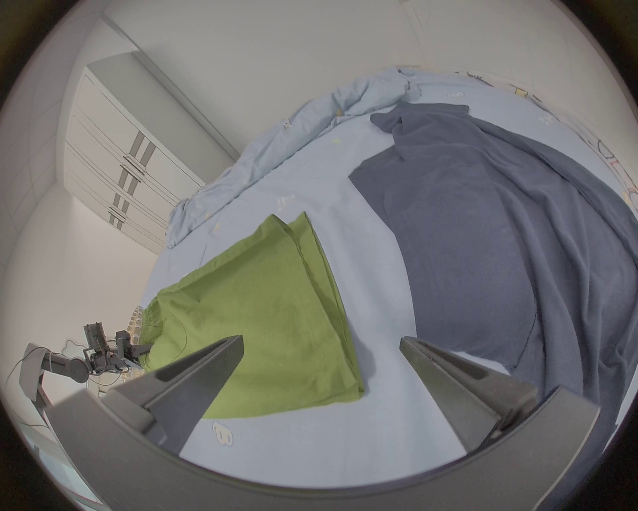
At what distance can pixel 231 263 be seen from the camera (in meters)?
0.253

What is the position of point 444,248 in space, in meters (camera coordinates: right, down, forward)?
(0.122, -0.007, 0.144)

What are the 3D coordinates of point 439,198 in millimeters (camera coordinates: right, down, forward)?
(139, -66, 166)

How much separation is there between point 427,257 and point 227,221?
0.506m

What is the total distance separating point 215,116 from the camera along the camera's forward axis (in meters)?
1.038

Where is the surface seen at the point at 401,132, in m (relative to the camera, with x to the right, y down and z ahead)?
(0.147, -0.216, 0.245)

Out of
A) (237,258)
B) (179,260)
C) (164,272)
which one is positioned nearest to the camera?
(237,258)

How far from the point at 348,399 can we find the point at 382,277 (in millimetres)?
119

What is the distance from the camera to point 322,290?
0.193 metres

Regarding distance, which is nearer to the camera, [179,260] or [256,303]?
[256,303]

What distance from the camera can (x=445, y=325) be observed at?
114 mm

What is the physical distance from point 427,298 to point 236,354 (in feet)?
0.498

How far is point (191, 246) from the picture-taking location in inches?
22.47

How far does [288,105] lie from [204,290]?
144.2 centimetres

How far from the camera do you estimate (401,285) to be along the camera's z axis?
6.19 inches

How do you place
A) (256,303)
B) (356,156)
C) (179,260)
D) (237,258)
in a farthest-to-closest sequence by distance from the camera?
1. (179,260)
2. (356,156)
3. (237,258)
4. (256,303)

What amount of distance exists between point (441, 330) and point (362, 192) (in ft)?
0.675

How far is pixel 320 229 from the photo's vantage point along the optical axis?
25.2 centimetres

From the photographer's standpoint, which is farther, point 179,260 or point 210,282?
point 179,260

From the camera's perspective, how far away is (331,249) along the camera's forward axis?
22.4cm

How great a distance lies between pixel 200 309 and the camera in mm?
258

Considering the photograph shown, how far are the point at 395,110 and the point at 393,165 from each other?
23.8 cm
